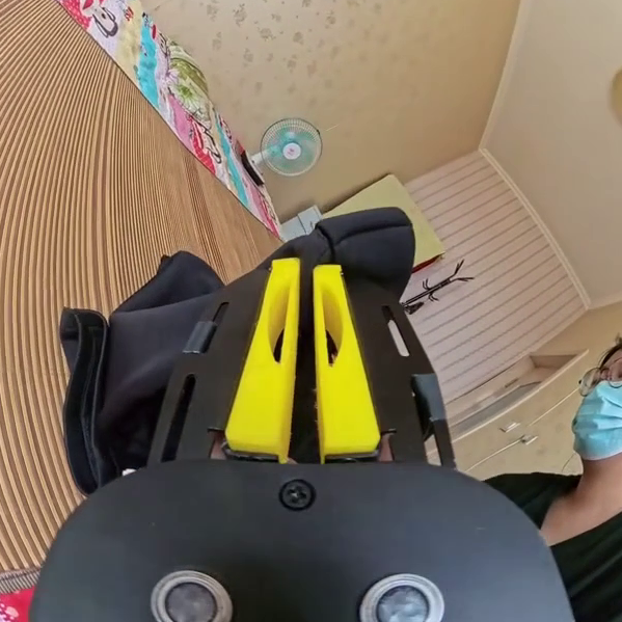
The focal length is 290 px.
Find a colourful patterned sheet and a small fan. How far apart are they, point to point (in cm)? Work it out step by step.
Colourful patterned sheet: at (187, 102), depth ~ 111.5 cm
Small fan: at (291, 147), depth ~ 181.8 cm
Gap in the image plane ~ 42.0 cm
Depth gap = 181.8 - 111.5 = 70.3 cm
Straight-line distance = sqrt(gap in the image plane**2 + depth gap**2) = sqrt(42.0**2 + 70.3**2) = 81.9 cm
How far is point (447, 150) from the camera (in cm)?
318.4
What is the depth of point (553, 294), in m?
2.879
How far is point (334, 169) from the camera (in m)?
2.716
